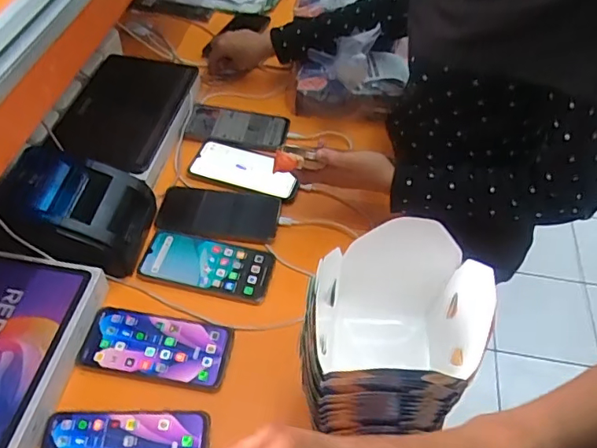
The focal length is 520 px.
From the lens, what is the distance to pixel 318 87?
0.87 metres

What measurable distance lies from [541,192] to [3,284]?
637mm

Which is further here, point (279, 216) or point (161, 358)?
point (279, 216)

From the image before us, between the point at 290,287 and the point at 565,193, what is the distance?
1.111 ft

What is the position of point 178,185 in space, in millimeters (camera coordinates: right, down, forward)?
(-180, -57, 777)

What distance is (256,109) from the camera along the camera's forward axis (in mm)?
897

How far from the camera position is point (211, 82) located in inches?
37.29

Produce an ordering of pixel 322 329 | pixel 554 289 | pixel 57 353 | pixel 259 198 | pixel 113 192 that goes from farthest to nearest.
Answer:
pixel 554 289 → pixel 259 198 → pixel 113 192 → pixel 57 353 → pixel 322 329

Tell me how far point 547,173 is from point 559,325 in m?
1.51

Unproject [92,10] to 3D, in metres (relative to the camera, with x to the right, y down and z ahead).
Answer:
(-0.417, -0.432, 1.039)

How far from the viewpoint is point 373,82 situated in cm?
85.9

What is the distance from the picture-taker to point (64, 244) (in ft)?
2.08

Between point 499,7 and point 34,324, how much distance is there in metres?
0.59

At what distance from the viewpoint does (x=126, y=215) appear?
2.275ft

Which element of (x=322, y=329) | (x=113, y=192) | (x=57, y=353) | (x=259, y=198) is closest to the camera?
(x=322, y=329)

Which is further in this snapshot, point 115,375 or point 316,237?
point 316,237

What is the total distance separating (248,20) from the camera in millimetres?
1114

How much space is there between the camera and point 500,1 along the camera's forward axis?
19.75 inches

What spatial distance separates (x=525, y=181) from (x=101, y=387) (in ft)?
1.75

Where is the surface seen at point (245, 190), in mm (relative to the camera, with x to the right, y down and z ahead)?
(-81, -50, 779)

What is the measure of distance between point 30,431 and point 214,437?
0.19 m

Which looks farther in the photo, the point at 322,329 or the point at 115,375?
the point at 115,375

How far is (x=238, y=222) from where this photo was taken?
735 mm
